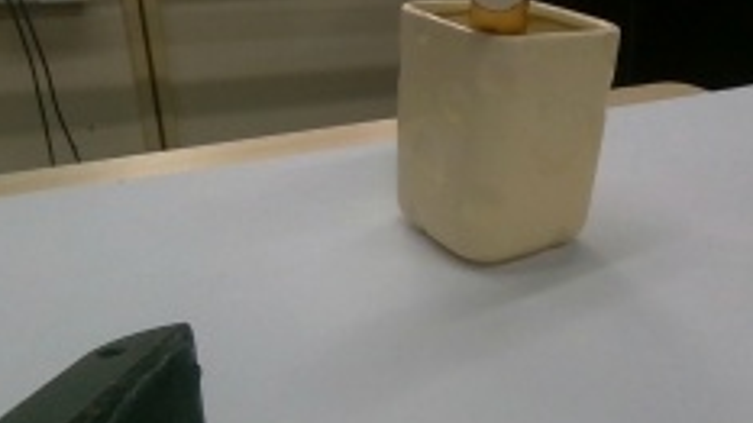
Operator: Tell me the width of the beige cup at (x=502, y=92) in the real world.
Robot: 9.5 cm
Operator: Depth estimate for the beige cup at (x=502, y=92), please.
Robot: 28.9 cm
